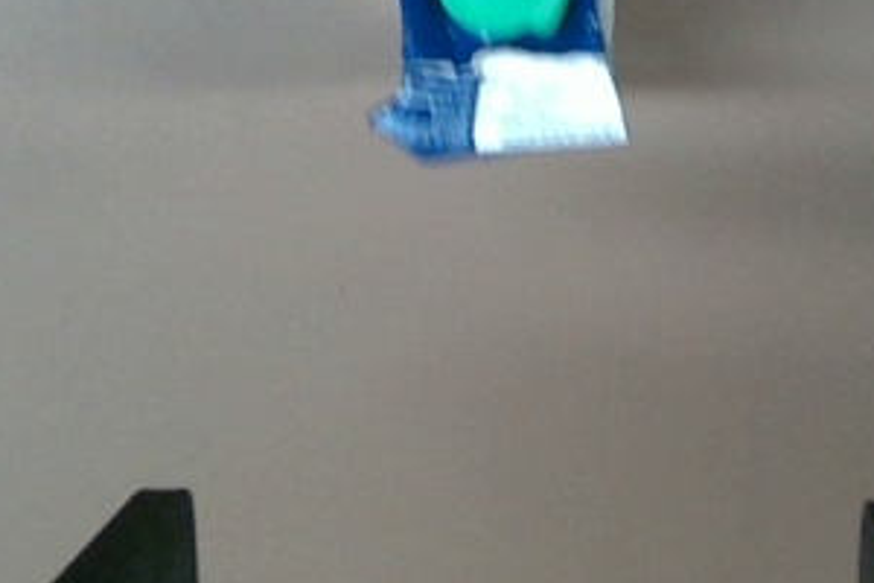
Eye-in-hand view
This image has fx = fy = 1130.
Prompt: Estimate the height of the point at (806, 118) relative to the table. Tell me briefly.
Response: It's 0.0 inches up.

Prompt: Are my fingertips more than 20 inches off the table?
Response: No

